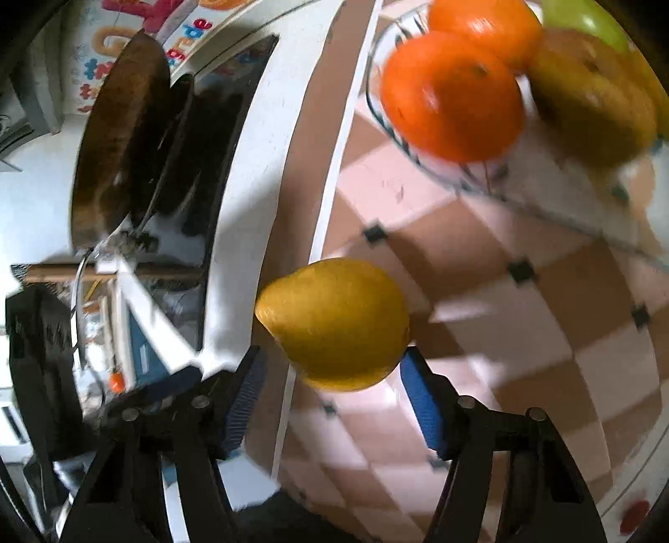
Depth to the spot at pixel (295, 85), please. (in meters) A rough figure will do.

0.18

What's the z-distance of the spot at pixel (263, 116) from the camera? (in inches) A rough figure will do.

8

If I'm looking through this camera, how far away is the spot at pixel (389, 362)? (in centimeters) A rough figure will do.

10

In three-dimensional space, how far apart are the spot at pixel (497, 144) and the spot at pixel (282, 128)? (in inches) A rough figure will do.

7

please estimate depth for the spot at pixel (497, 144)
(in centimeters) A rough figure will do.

8

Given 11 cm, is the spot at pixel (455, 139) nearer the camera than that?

Yes.

